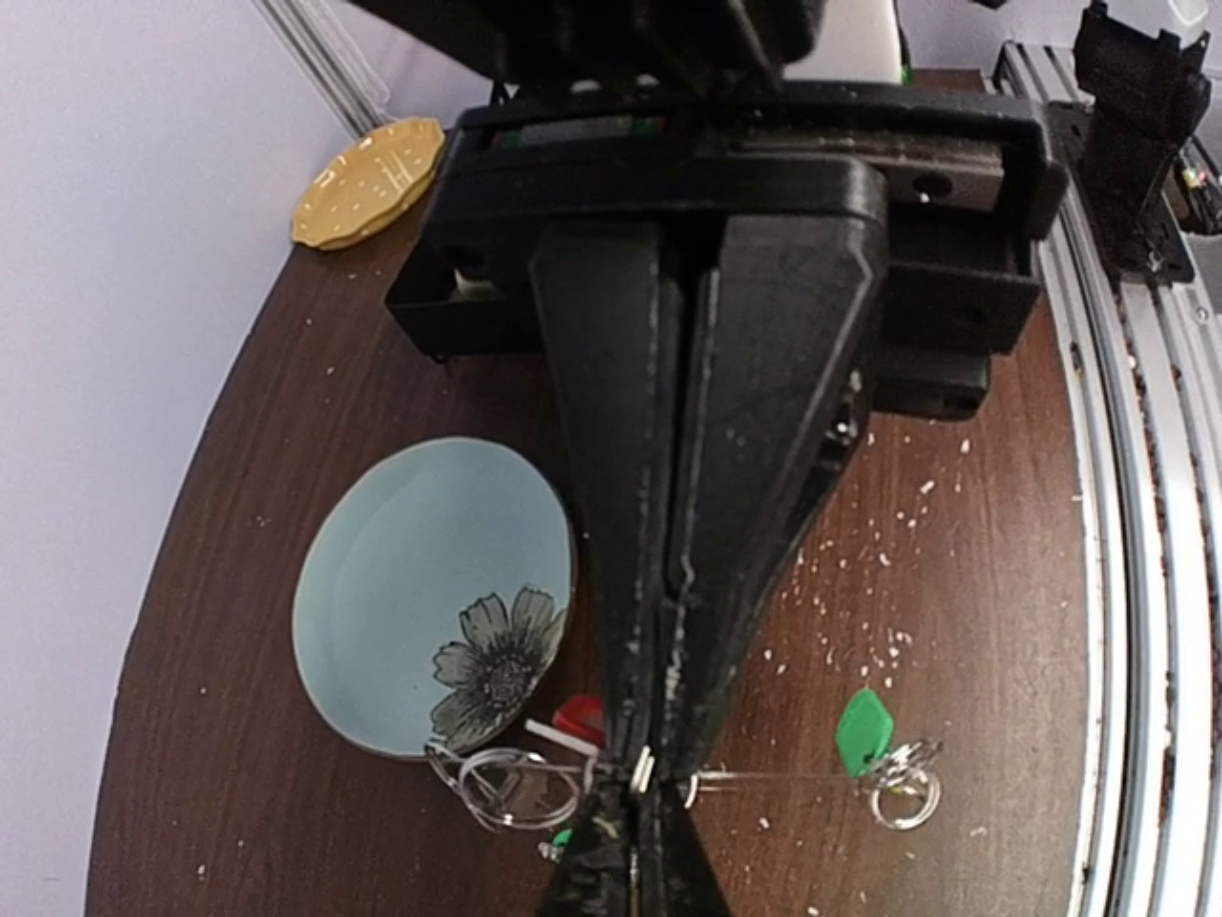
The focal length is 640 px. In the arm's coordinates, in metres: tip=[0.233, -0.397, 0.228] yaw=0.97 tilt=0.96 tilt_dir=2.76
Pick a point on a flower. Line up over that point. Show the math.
Flower: at (493, 669)
Spot straight below the gripper: (770, 793)
Offset right in the picture ~ -0.142 m
Offset up in the picture ~ 0.066 m
Picture right, in the arm's axes = (cos(yaw), sin(yaw)) = (cos(0.97), sin(0.97)) = (0.565, 0.825)
Picture up, in the arm's axes = (-sin(yaw), cos(yaw)) = (-0.825, 0.565)
Move = offset right * picture right + offset up * picture up = -0.142 * (0.565, 0.825) + 0.066 * (-0.825, 0.565) = (-0.135, -0.080) m
Target = tip + move = (0.233, -0.397) + (-0.135, -0.080) = (0.098, -0.477) m
Distance to move = sqrt((-0.135)**2 + (-0.080)**2) = 0.157 m
Lined up before moving (within 0.02 m)? 0.157 >= 0.02, so no
